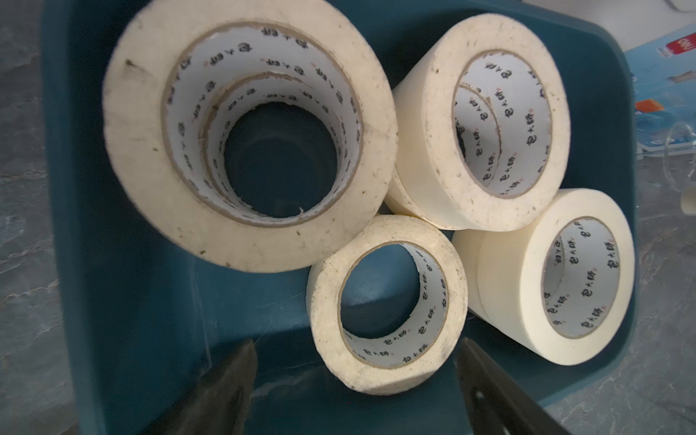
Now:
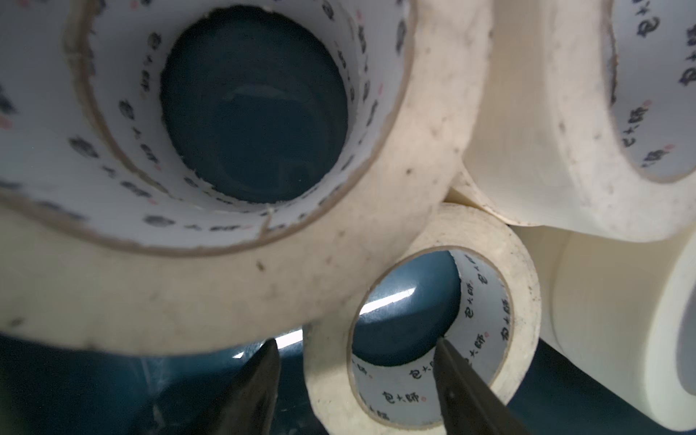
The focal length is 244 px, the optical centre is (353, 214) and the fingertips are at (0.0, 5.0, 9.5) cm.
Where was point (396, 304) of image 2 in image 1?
[373, 290]
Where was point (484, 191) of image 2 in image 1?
[419, 206]
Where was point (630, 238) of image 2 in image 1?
[490, 228]
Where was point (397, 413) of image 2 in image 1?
[373, 359]
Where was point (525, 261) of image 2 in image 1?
[452, 252]
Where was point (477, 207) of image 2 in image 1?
[417, 217]
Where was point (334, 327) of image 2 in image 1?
[329, 290]
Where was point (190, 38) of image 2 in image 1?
[242, 120]
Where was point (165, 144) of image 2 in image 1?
[227, 181]
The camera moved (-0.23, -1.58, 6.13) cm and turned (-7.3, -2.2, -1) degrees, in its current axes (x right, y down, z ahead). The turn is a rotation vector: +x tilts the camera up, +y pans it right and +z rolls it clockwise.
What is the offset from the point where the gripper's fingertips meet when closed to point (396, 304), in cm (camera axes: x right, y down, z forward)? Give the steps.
Same point in image 1: (373, 290)
Lens distortion: small
Corrected for the turn = (373, 290) rotated by (7.3, 2.2, 1) degrees = (381, 258)
Disparity in y = 258 - 304 = -46 px
Pixels from centre = 258 - 214 = 44 px
Depth = (focal length * move down - pixels from centre * move ahead) / disparity = (244 * (-1.58) - 44 * 6.13) / (-46) = (-385.52 - 269.72) / (-46) = -655.24 / (-46) = 14.2 cm
Right of the camera ~ 2.5 cm
Down from the camera ~ 4.9 cm
Offset = (right, down, depth) - fingertips = (2.5, 4.9, 14.2) - (0.0, 5.0, 9.5) = (2.5, -0.1, 4.7) cm
Would closing now pinch that exact spot? no
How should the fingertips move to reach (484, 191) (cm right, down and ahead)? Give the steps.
Same point in image 1: (419, 206)
Lens distortion: small
Corrected for the turn = (419, 206) rotated by (7.3, 2.2, 1) degrees = (430, 176)
Disparity in x = 430 - 484 = -54 px
Pixels from centre = 430 - 353 = 77 px
Depth = (focal length * move right - pixels from centre * move ahead) / disparity = (244 * (-0.23) - 77 * 6.13) / (-54) = (-56.12 - 472.01) / (-54) = -528.13 / (-54) = 9.8 cm
Right of the camera = (x - centre x) * depth / focal length = (484 - 353) * 9.8 / 244 = 5.3 cm
Down from the camera = (y - centre y) * depth / focal length = (191 - 214) * 9.8 / 244 = -0.9 cm
Offset = (right, down, depth) - fingertips = (5.3, -0.9, 9.8) - (0.0, 5.0, 9.5) = (5.3, -5.9, 0.3) cm
Would closing now pinch that exact spot? no
